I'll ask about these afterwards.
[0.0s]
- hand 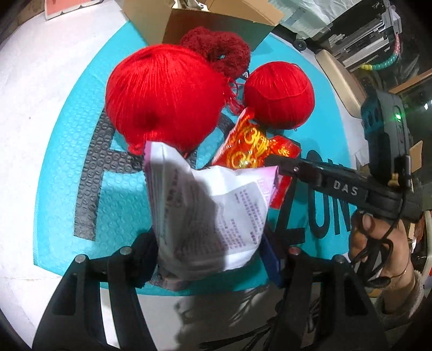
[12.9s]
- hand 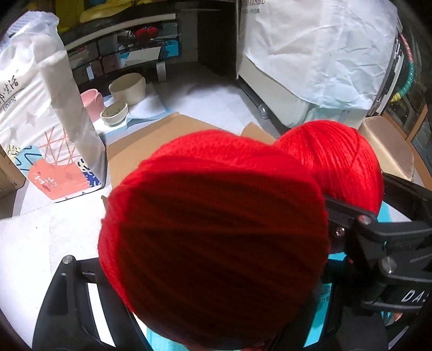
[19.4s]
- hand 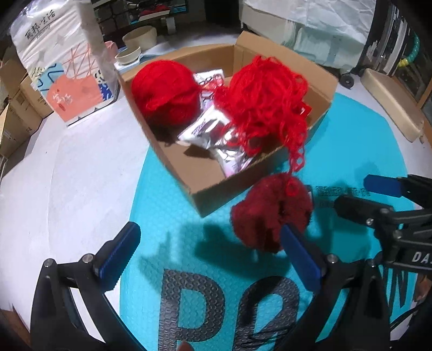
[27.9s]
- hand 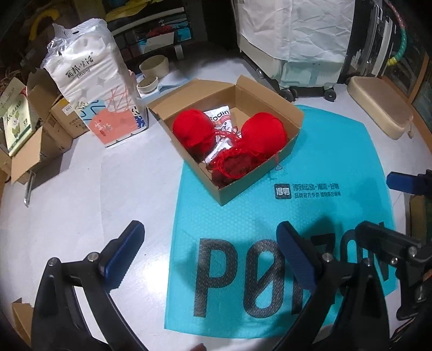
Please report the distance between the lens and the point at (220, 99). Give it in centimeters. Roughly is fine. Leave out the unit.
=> 44
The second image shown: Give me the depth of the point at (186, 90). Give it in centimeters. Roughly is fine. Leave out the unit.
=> 60
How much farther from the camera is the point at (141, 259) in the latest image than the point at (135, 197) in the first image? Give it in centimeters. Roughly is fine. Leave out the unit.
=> 17
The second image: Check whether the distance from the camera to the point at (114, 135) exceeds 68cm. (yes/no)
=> no
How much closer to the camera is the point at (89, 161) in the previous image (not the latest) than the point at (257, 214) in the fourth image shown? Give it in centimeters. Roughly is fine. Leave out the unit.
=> 7
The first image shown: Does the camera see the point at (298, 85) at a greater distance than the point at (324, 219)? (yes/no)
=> no
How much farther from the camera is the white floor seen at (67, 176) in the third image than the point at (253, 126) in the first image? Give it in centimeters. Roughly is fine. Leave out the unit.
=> 6
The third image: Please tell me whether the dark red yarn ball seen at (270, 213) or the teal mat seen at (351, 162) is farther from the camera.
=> teal mat
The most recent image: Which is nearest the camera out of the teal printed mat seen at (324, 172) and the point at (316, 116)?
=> teal printed mat seen at (324, 172)
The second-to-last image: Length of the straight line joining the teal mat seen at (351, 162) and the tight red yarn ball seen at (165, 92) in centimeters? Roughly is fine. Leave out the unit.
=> 33
